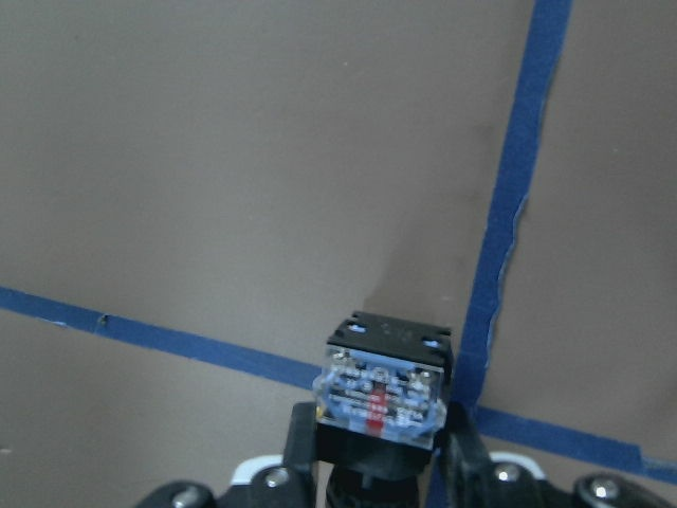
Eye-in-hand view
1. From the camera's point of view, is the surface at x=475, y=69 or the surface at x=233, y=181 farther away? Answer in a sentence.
Between the surface at x=475, y=69 and the surface at x=233, y=181, the one that lies farther from the camera is the surface at x=233, y=181.
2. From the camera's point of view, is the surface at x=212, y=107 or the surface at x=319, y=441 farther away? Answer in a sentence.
Between the surface at x=212, y=107 and the surface at x=319, y=441, the one that lies farther from the camera is the surface at x=212, y=107.
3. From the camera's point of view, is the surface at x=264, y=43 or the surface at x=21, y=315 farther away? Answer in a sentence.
Between the surface at x=264, y=43 and the surface at x=21, y=315, the one that lies farther from the camera is the surface at x=21, y=315.
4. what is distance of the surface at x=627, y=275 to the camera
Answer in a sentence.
The surface at x=627, y=275 appears at a camera distance of 5.6 inches.
